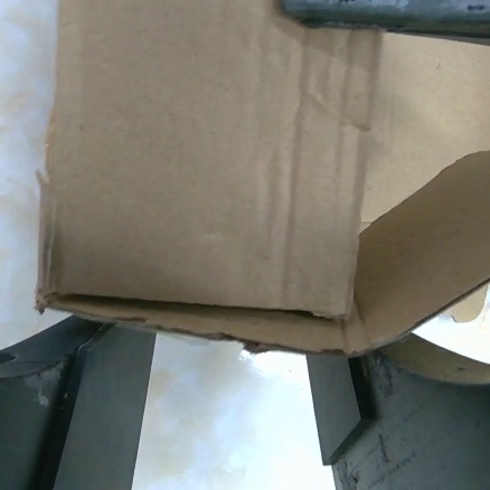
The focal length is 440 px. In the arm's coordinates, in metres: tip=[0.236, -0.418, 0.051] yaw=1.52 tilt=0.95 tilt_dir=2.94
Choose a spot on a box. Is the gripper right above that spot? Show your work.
Box: at (208, 149)
Going straight down, the gripper lands at: (227, 278)
Gap right in the image ≈ -0.017 m
Gap up in the image ≈ 0.026 m
Image right, in the arm's axes = (cos(yaw), sin(yaw)) = (cos(1.52), sin(1.52)) = (0.051, 0.999)
Image up, in the arm's axes = (-sin(yaw), cos(yaw)) = (-0.999, 0.051)
Move = gap right × image right + gap up × image up = -0.017 × (0.051, 0.999) + 0.026 × (-0.999, 0.051) = (-0.027, -0.016) m
Target = tip + move = (0.236, -0.418) + (-0.027, -0.016) = (0.209, -0.434) m
Length of the move = √((-0.027)² + (-0.016)²) = 0.031 m
Lined up (within 0.02 m)? 0.031 ≥ 0.02, so no
